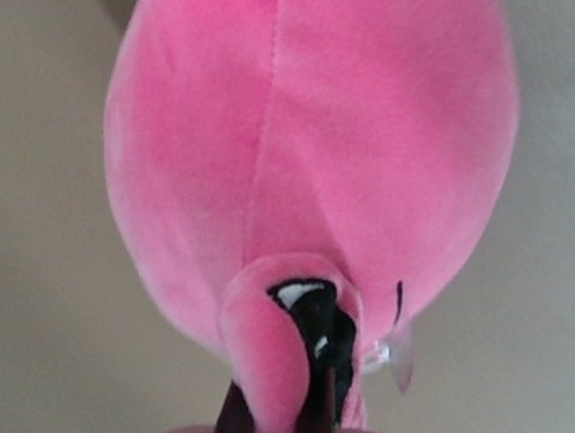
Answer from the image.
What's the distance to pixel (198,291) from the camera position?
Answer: It's 0.195 meters away.
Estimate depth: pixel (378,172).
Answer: I'd estimate 0.181 meters.
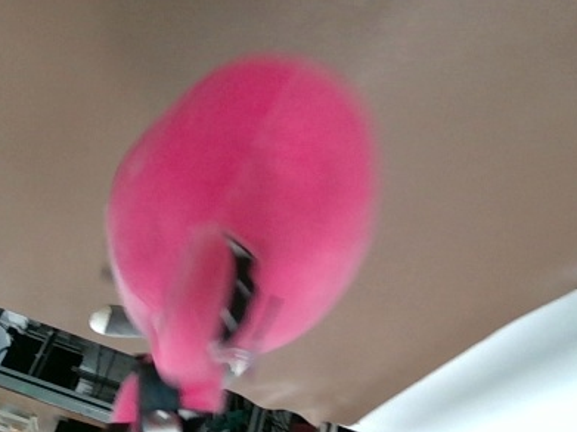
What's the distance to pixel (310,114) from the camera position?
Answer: It's 0.313 meters away.
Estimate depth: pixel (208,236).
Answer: I'd estimate 0.278 meters.
